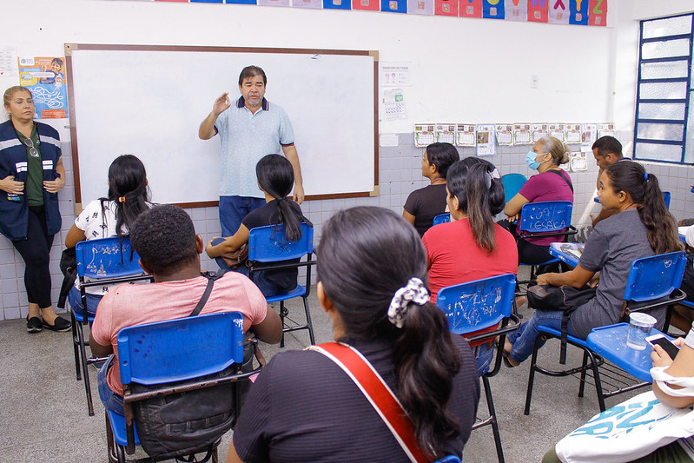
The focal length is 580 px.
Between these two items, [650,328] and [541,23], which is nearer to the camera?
[650,328]

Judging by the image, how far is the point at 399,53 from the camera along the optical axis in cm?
501

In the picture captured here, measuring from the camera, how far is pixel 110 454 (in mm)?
2041

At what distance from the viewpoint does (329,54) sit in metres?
4.73

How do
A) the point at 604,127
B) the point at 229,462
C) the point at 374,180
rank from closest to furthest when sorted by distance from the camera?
the point at 229,462 → the point at 374,180 → the point at 604,127

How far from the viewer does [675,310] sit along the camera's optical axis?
3.22m

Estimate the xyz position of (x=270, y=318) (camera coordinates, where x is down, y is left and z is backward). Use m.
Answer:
(0.29, 0.26, -1.93)

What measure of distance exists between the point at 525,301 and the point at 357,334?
3.57 metres

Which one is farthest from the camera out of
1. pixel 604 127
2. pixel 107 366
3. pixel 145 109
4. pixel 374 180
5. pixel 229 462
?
pixel 604 127

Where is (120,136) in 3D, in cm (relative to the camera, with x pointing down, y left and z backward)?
(-70, 167, -425)

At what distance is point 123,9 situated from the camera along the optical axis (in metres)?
4.14

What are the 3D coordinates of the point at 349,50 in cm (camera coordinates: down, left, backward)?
(-150, -2, -480)

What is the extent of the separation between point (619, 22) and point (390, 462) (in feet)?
20.0

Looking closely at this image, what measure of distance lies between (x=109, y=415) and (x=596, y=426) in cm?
153

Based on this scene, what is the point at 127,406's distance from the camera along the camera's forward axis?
1705 millimetres

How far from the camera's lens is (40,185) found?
3.95m

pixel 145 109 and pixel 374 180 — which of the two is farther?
pixel 374 180

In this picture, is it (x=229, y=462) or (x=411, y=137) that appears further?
(x=411, y=137)

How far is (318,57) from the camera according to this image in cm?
470

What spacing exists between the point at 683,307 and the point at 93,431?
10.2 ft

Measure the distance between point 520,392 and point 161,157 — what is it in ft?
9.93

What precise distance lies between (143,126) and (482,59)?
121 inches

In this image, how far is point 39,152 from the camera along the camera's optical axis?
12.8 feet
